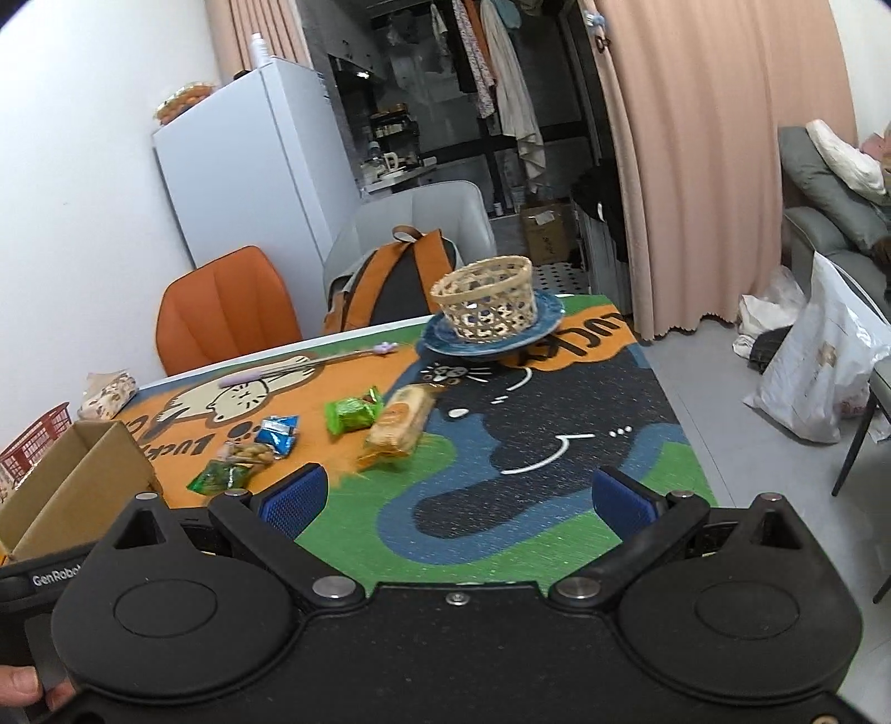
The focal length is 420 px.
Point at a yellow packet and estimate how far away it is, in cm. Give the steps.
Position in the image: (394, 436)
Endpoints: (377, 417), (420, 436)
Apparent span = √((420 - 377)² + (436 - 417)²) = 47 px
Physical span ≈ 4.1 cm
Depth = focal length × physical span / apparent span = 420 × 4.1 / 47 = 36.6 cm
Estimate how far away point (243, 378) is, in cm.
58.1
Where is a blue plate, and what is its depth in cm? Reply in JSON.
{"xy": [440, 338], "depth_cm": 46.1}
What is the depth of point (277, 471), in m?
0.368
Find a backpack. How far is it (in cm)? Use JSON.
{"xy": [391, 282], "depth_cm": 87.0}
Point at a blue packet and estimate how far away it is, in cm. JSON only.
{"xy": [277, 431], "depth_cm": 38.6}
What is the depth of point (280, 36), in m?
1.161
